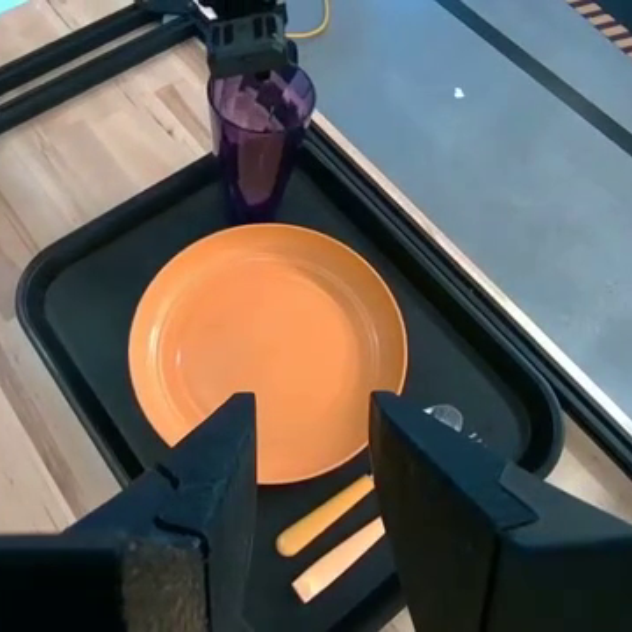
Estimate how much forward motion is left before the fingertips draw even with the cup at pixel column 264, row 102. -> 0.44 meters from the fingertips.
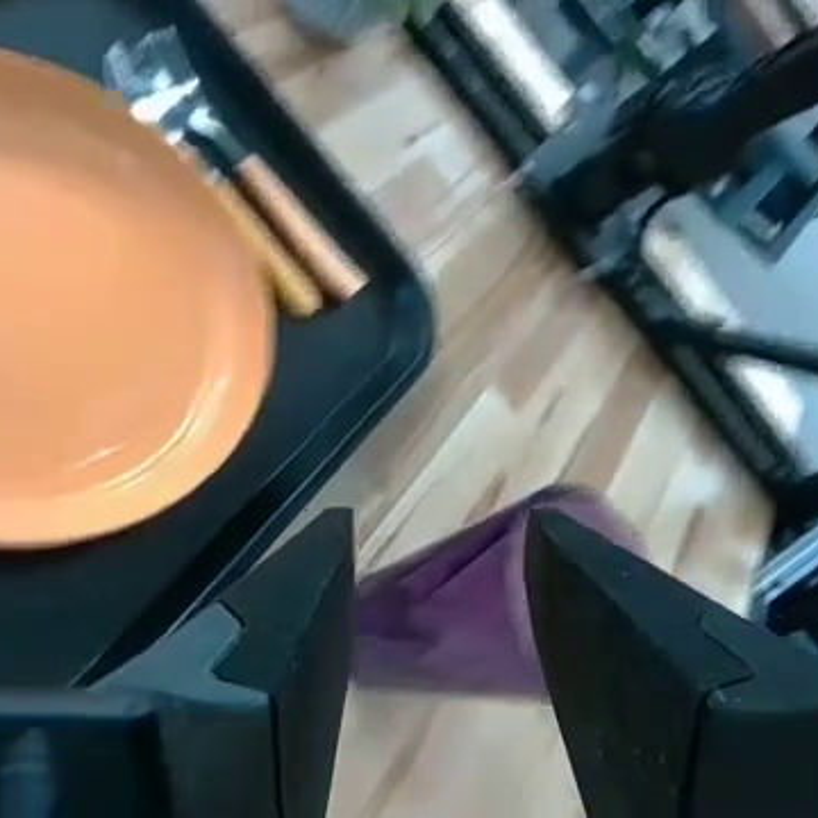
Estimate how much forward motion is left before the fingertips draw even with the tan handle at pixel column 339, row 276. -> 0.38 meters from the fingertips.
